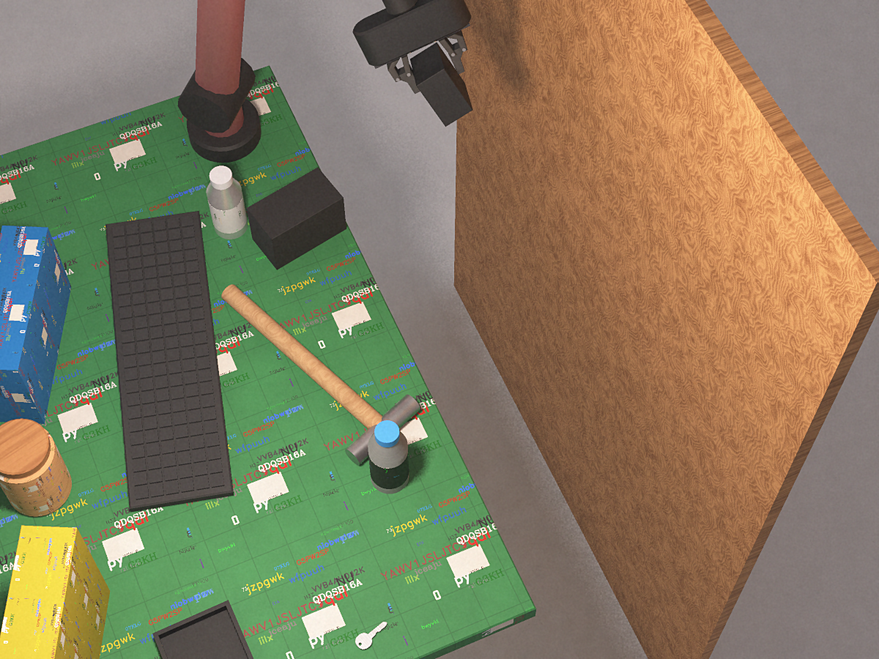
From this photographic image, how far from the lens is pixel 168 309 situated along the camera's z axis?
206.9 cm

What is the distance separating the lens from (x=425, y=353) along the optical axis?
119.19 inches

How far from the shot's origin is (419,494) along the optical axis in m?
1.953

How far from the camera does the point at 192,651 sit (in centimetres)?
184.8

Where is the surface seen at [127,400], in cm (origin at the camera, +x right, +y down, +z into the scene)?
(-40.4, 9.2, 200.1)

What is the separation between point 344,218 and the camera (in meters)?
2.129

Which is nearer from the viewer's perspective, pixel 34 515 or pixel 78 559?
pixel 78 559

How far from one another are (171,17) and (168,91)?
0.212m

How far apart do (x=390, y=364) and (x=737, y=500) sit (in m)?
0.488

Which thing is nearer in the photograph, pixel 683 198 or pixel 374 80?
pixel 683 198

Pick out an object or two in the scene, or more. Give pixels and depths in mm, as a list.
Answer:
- bottle (388,458): 1871 mm
- hammer (321,374): 2011 mm

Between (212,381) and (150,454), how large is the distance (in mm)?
128

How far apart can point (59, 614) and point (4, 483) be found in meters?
0.254

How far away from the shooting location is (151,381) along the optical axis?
2014 mm

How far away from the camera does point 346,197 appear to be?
3.212 meters

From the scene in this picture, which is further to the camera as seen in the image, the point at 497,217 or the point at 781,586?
the point at 781,586

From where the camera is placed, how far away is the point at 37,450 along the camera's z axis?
184.4 centimetres

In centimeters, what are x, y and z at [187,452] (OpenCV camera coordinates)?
(-32.0, 15.7, 196.3)
